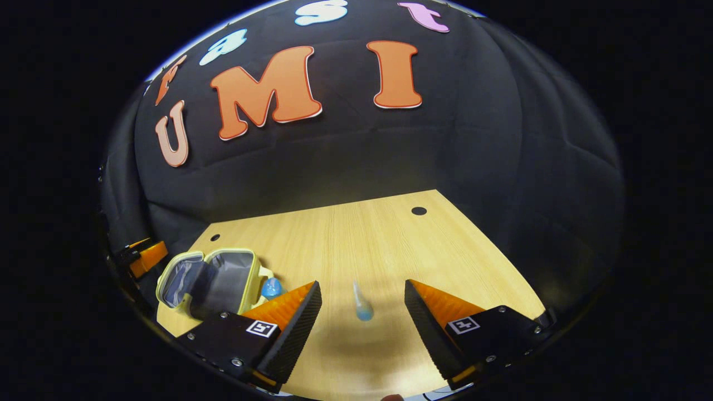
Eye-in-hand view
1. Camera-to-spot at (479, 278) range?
30.1 centimetres
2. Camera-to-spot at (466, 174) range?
61.6 centimetres
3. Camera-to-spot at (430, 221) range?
51.7 centimetres
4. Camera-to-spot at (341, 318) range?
28.4 centimetres
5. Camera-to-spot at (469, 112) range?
48.1 centimetres
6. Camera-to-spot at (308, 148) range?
52.9 centimetres
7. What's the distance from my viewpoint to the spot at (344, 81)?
40.2 centimetres
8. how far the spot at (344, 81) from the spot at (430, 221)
54.9 centimetres
